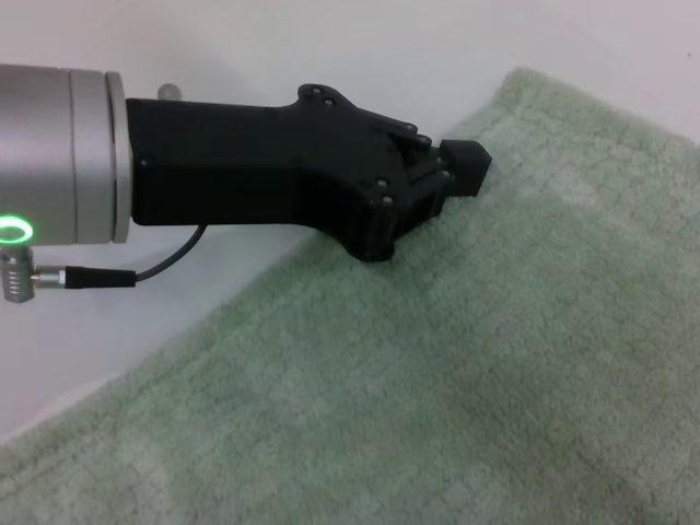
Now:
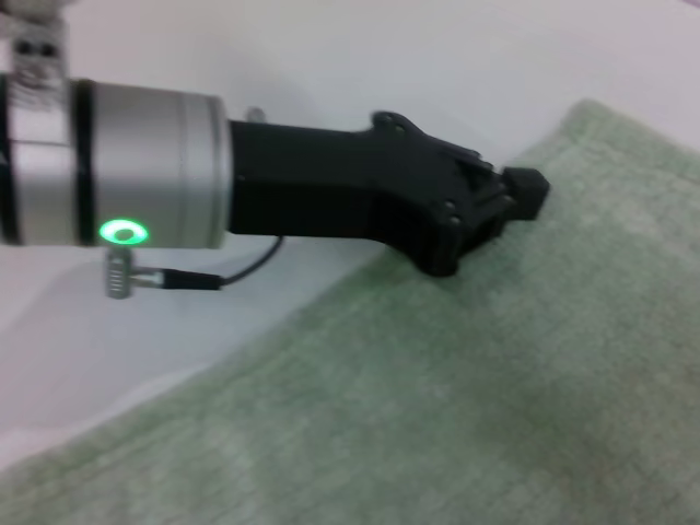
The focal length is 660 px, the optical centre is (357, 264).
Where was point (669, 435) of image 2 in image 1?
[614, 418]
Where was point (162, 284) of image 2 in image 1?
[65, 284]
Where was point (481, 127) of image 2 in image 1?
[414, 101]
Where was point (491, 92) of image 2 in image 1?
[423, 63]
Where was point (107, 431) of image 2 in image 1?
[12, 450]
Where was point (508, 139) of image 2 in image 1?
[441, 112]
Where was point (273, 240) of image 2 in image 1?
[195, 229]
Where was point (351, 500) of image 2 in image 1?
[278, 510]
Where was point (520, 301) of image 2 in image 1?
[455, 283]
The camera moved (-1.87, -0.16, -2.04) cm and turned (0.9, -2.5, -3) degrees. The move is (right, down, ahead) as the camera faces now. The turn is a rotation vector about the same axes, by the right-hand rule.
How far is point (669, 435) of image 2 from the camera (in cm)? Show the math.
In image 1: (614, 418)
Lens distortion: small
With the camera's turn undone = (614, 418) rotated by (-0.9, 2.5, 3) degrees = (640, 446)
Shift in x = 640 − 669 = -29 px
Pixels from centre = 640 − 357 = 283 px
Depth = (focal length × move right − pixels from centre × move ahead) / shift = (660 × (-1.87) − 283 × (-2.04)) / (-29) = (-1234.2 − (-577.32)) / (-29) = -656.88 / (-29) = 22.7 cm
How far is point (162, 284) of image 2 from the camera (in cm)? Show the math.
In image 1: (65, 284)
Lens distortion: small
With the camera's turn undone = (65, 284) rotated by (-0.9, 2.5, 3) degrees = (98, 280)
Shift in x = 98 − 162 = -64 px
Pixels from centre = 98 − 357 = -259 px
Depth = (focal length × move right − pixels from centre × move ahead) / shift = (660 × (-1.87) − (-259) × (-2.04)) / (-64) = (-1234.2 − 528.36) / (-64) = -1762.56 / (-64) = 27.5 cm
